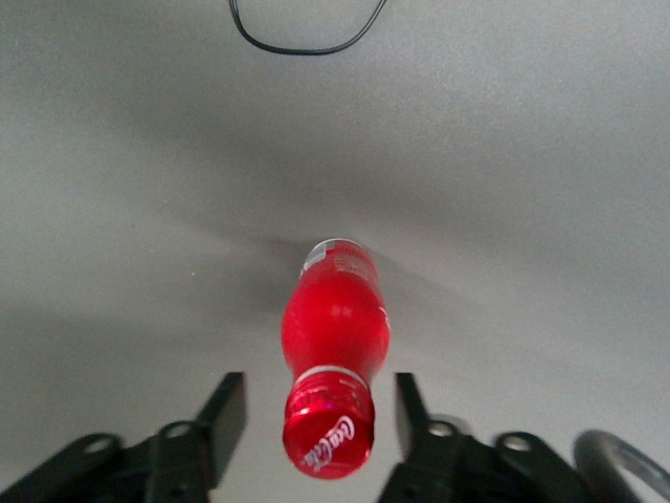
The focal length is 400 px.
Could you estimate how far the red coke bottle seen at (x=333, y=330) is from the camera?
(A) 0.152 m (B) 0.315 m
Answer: A
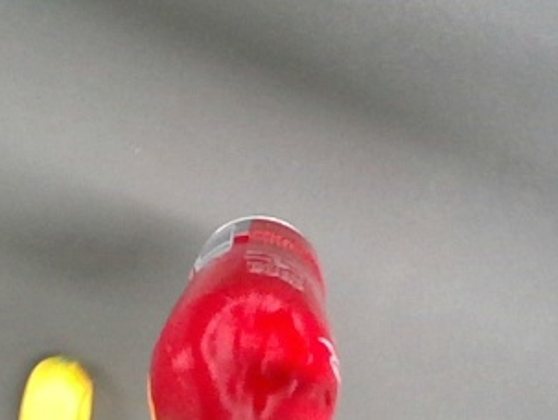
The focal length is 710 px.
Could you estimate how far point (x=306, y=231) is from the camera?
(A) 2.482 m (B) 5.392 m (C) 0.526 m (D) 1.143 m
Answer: C
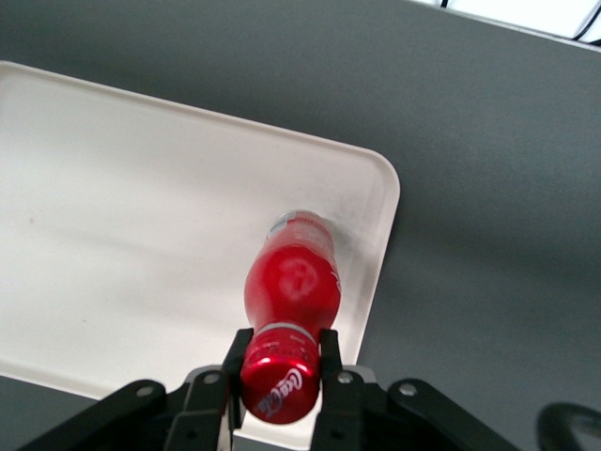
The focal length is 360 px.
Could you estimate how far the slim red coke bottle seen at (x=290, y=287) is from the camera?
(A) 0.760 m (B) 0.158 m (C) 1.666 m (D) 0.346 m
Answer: B
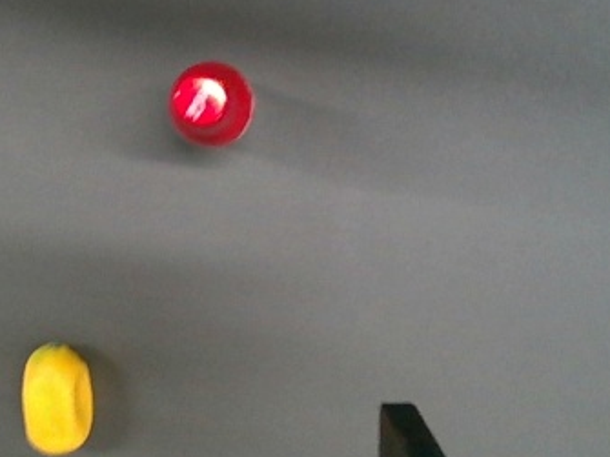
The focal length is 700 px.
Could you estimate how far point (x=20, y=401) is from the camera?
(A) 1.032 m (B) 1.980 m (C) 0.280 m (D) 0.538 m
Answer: D
